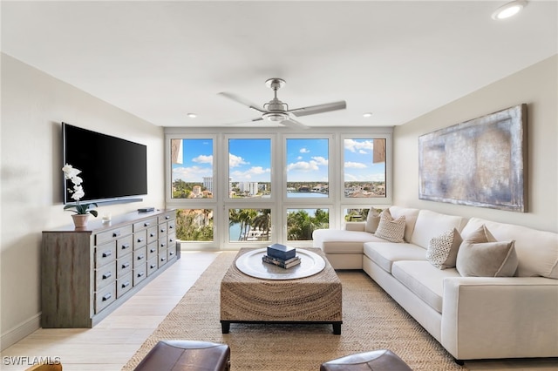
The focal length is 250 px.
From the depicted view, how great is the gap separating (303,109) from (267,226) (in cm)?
296

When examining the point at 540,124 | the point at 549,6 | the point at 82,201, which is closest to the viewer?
the point at 549,6

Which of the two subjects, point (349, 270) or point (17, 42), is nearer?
point (17, 42)

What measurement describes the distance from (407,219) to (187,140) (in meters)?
4.15

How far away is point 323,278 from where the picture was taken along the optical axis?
7.36 feet

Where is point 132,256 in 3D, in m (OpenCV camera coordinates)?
(-1.75, 0.85, 2.96)

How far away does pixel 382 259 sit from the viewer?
2959mm

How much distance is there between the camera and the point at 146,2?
1482 millimetres

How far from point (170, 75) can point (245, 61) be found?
835 millimetres

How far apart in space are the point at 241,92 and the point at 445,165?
9.43 feet

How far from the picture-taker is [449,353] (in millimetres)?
1903

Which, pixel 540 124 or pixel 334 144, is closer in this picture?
pixel 540 124

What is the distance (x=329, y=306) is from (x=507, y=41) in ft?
8.29

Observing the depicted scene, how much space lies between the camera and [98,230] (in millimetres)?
2418

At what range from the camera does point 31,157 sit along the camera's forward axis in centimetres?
227

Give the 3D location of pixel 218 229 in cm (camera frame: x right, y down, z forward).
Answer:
(-119, 87, 489)

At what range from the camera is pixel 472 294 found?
1.75 meters

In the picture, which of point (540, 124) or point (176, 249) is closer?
point (540, 124)

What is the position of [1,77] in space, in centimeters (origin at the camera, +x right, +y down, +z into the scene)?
(-226, -88, 202)

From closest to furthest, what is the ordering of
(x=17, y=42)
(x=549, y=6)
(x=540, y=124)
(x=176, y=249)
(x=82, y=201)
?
(x=549, y=6)
(x=17, y=42)
(x=540, y=124)
(x=82, y=201)
(x=176, y=249)

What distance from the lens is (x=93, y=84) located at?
8.88 feet

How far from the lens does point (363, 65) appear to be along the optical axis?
2.30m

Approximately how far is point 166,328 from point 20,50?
2.63 metres
